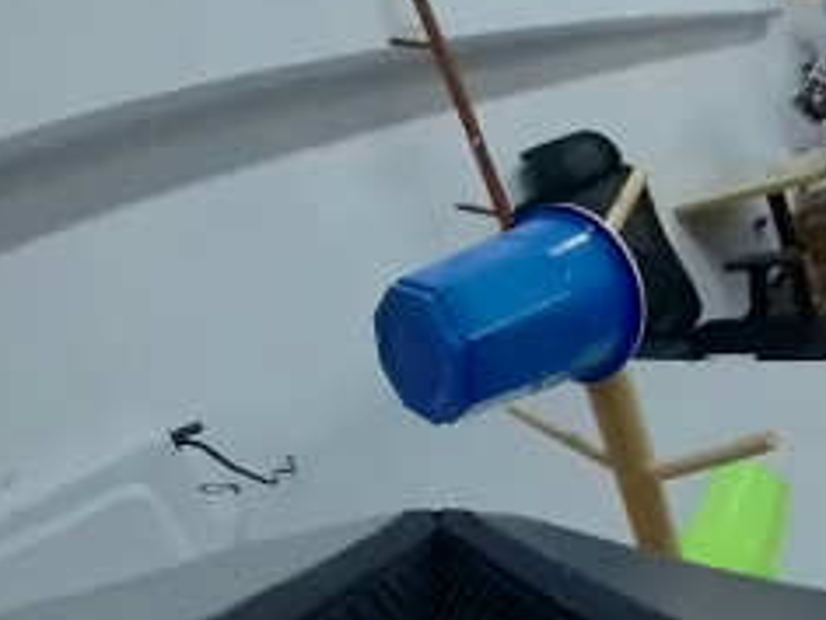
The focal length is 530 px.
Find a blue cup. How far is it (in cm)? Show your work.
Location: (544, 306)
Opposite edges: (488, 242), (530, 390)
Span in the image = √((530 − 488)² + (390 − 242)²) = 154 px
Real span ≈ 4.9 cm
Distance = focal length × real span ÷ span in the image = 530 × 4.9 ÷ 154 = 16.9 cm
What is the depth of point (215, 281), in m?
1.035
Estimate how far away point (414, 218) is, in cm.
131.6
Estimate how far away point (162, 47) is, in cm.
91.1
